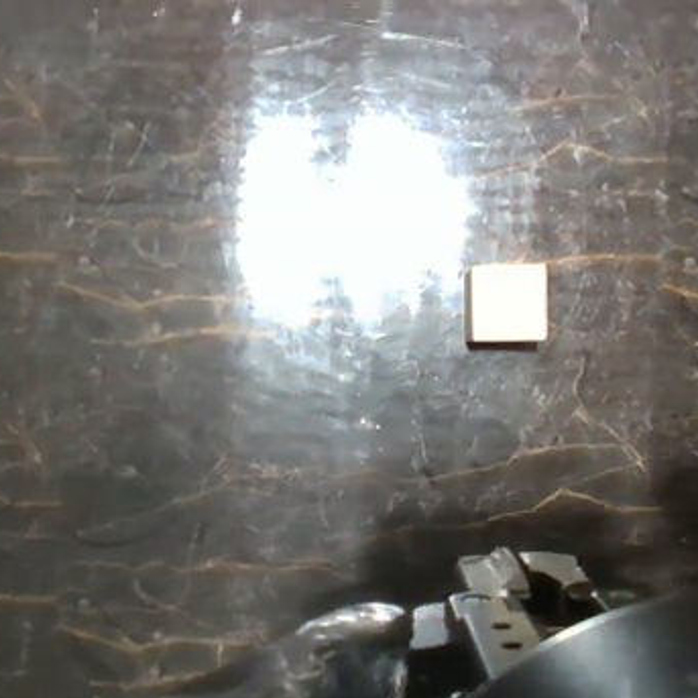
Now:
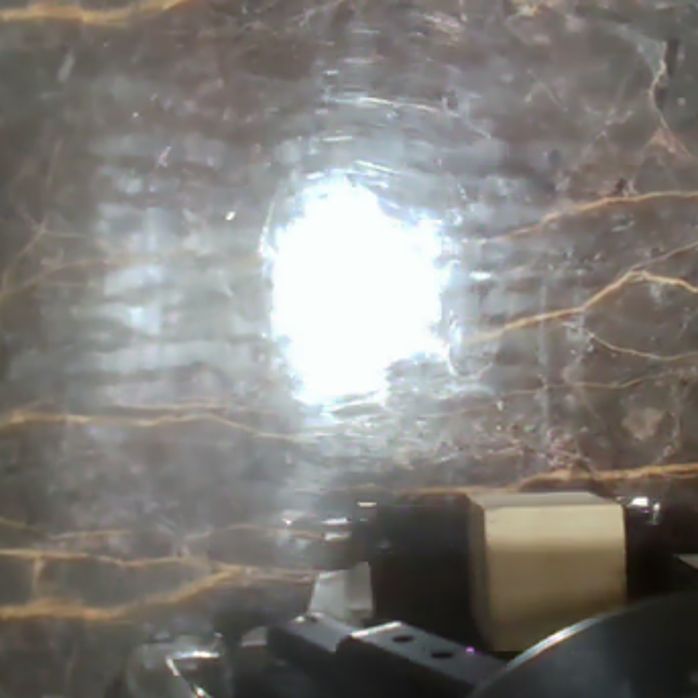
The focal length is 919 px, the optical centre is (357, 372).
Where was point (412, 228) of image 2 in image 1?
[435, 114]
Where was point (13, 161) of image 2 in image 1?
[205, 72]
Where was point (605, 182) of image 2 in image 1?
[549, 87]
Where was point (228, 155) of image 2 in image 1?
[330, 71]
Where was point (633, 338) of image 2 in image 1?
[562, 180]
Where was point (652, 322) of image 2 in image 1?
[573, 170]
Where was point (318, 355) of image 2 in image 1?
[380, 187]
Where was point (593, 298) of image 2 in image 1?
[540, 156]
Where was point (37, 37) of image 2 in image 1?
out of view
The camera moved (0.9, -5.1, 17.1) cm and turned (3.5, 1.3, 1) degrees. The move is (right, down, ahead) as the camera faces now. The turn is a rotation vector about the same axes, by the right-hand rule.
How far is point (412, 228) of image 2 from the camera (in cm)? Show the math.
In image 1: (435, 114)
Lens distortion: small
Without the rotation = (435, 114) rotated by (-3.5, -1.3, -1) degrees = (409, 173)
Shift in y = 173 - 228 = -55 px
Pixels from centre = 173 - 372 = -199 px
Depth = (focal length · move down - pixels from centre · move ahead) / shift = (919 · (-5.1) - (-199) · 17.1) / (-55) = (-4686.9 - (-3402.9)) / (-55) = -1284 / (-55) = 23.3 cm
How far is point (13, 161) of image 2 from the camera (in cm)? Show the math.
In image 1: (205, 72)
Lens distortion: small
Without the rotation = (205, 72) rotated by (-3.5, -1.3, -1) degrees = (182, 135)
Shift in x = 182 - 13 = 169 px
Pixels from centre = 182 - 357 = -175 px
Depth = (focal length · move right - pixels from centre · move ahead) / shift = (919 · 0.9 - (-175) · 17.1) / 169 = (827.1 - (-2992.5)) / 169 = 3819.6 / 169 = 22.6 cm
